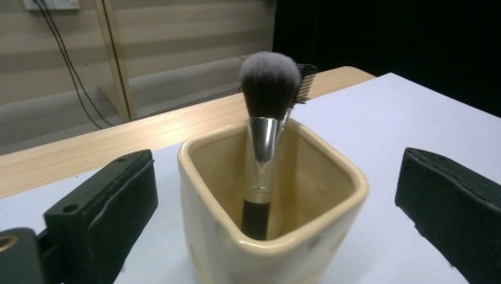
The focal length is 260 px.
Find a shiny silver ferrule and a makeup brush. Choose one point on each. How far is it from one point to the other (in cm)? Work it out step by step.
Shiny silver ferrule: at (265, 127), depth ~ 14.9 cm
Makeup brush: at (269, 76), depth ~ 14.2 cm
Gap in the image plane ~ 2.8 cm
Depth gap = 14.9 - 14.2 = 0.7 cm
Total distance = sqrt(gap in the image plane**2 + depth gap**2) = sqrt(2.8**2 + 0.7**2) = 2.9 cm
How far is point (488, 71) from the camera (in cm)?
72.2
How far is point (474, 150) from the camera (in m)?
0.354
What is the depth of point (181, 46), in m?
1.399
